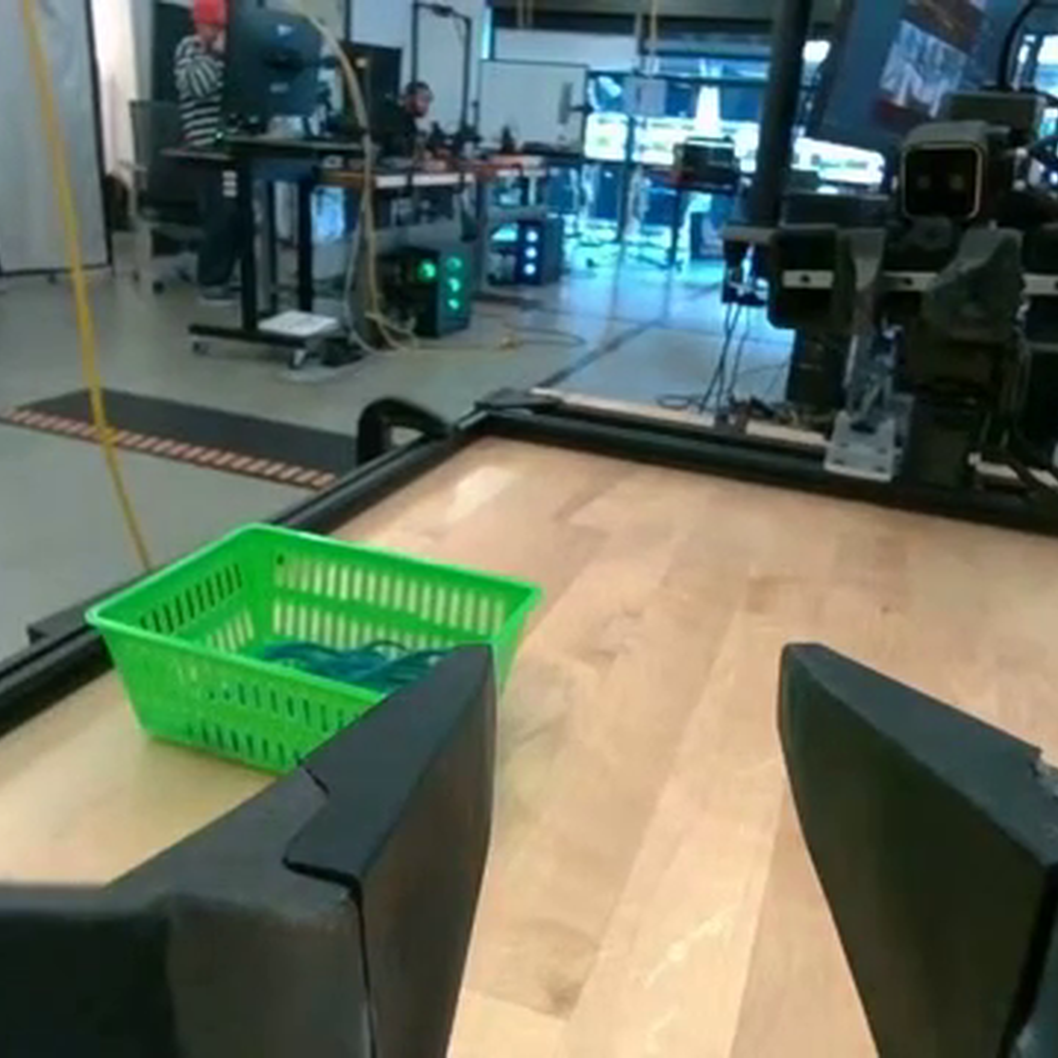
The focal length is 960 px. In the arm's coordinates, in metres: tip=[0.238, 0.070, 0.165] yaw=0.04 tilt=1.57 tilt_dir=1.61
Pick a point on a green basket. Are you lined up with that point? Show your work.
Green basket: pixel (274, 586)
Going straight down, the gripper lands: below the image
Error right in the image ≈ -0.136 m
Error up in the image ≈ 0.323 m
Image right, in the arm's axes = (cos(yaw), sin(yaw)) = (cos(0.04), sin(0.04)) = (0.999, 0.040)
Image up, in the arm's axes = (-sin(yaw), cos(yaw)) = (-0.040, 0.999)
Move = error right · image right + error up · image up = -0.136 · (0.999, 0.040) + 0.323 · (-0.040, 0.999) = (-0.149, 0.317) m
Goal = tip + move = (0.238, 0.070) + (-0.149, 0.317) = (0.089, 0.387) m
Distance to move = √((-0.149)² + 0.317²) = 0.350 m
Lined up (within 0.02 m)? 0.350 ≥ 0.02, so no
